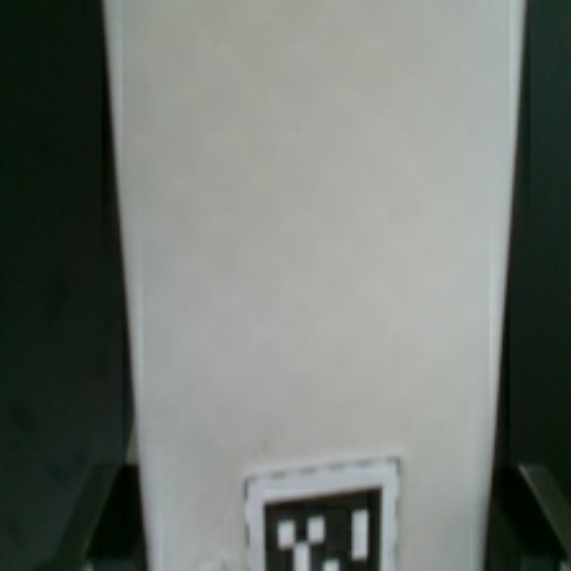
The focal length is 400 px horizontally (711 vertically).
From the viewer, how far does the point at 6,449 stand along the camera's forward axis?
0.726 feet

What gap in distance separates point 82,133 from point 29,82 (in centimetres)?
2.8

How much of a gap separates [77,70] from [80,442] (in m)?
0.115

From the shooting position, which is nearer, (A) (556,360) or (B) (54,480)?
(B) (54,480)

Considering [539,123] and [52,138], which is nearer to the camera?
[52,138]

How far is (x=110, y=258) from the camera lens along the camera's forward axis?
0.218 meters

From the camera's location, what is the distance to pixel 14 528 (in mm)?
227

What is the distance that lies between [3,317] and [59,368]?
0.031 m

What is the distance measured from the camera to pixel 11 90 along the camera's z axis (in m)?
0.199

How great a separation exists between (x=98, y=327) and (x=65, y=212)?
3.8 centimetres

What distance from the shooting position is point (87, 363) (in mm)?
224

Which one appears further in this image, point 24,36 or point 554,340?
point 554,340

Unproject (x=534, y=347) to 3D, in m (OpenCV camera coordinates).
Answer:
(0.169, 0.026, 0.279)

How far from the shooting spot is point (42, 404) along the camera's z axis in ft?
0.731

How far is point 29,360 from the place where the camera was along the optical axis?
21.8 cm

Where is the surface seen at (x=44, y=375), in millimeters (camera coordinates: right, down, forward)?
(-134, 29, 221)

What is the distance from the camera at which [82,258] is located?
8.50 inches

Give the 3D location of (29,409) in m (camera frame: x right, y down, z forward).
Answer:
(-0.143, 0.040, 0.222)

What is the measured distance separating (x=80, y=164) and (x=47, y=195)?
0.063ft

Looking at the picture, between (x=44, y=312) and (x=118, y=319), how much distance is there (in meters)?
0.037

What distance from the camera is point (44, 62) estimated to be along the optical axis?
0.200m
